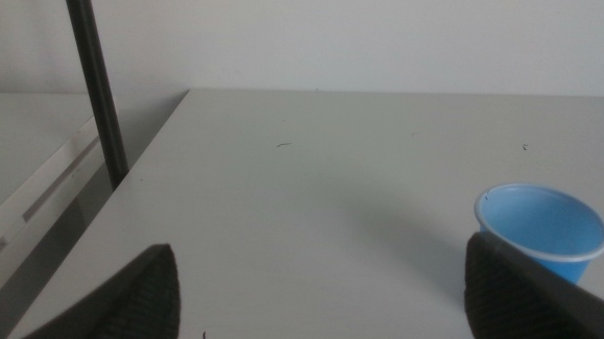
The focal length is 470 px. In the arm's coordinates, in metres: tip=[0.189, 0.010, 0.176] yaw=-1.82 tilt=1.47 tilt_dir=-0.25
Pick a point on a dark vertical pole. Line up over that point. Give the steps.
Dark vertical pole: pixel (92, 68)
Spot straight below the gripper: below the image
Offset right in the image ≈ -0.194 m
Offset up in the image ≈ 0.317 m
Image right, in the arm's axes = (cos(yaw), sin(yaw)) = (cos(-1.82), sin(-1.82)) = (-0.247, -0.969)
Image up, in the arm's axes = (-sin(yaw), cos(yaw)) = (0.969, -0.247)
Move = offset right × image right + offset up × image up = -0.194 × (-0.247, -0.969) + 0.317 × (0.969, -0.247) = (0.355, 0.110) m
Goal = tip + move = (0.189, 0.010) + (0.355, 0.110) = (0.544, 0.120) m
Length of the move = √(0.355² + 0.110²) = 0.372 m
Lined up before moving (within 0.02 m)? 0.372 ≥ 0.02, so no
